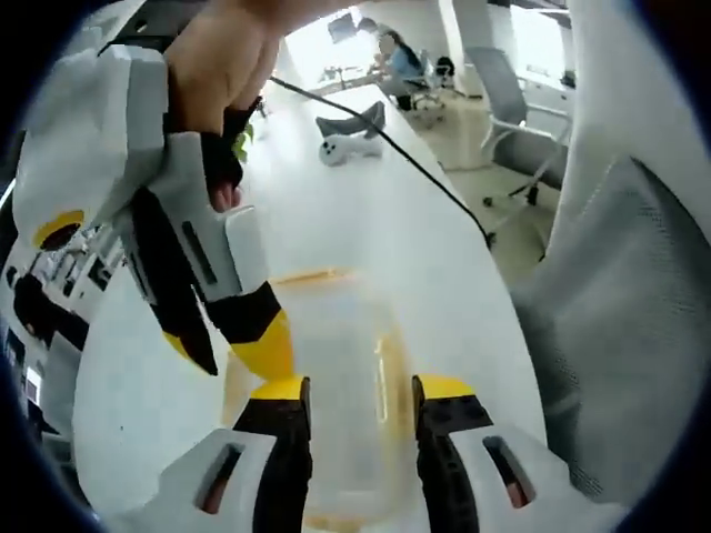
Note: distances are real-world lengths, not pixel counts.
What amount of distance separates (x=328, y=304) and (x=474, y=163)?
6.249ft

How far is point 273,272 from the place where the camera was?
0.295 m

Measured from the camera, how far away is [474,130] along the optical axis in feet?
6.898

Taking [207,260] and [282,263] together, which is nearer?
[207,260]

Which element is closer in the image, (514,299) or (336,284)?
(514,299)

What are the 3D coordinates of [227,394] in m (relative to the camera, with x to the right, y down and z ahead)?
(-0.145, 0.137, 0.196)

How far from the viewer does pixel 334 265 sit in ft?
0.912

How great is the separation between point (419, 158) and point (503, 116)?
74.7 centimetres

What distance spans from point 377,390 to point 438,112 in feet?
11.518

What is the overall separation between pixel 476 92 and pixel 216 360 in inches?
188.70

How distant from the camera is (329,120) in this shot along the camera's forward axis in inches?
19.87

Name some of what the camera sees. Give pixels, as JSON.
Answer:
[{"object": "clear container", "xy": [339, 389]}]

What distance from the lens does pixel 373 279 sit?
0.253 meters

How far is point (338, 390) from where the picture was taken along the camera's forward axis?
0.607 ft

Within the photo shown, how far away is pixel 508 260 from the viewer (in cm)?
101.9

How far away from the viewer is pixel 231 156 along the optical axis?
0.080 meters

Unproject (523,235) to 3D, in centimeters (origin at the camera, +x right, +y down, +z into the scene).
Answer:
(89.4, -17.2, 107.5)

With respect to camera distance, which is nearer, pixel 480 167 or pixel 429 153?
pixel 429 153
